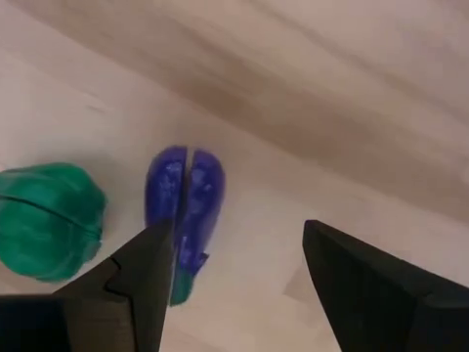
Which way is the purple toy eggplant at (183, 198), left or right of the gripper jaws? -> left
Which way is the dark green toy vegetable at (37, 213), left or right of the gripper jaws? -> left
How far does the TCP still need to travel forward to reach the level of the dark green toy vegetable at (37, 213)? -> 0.7cm
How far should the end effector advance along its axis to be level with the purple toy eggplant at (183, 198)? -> 1.6cm
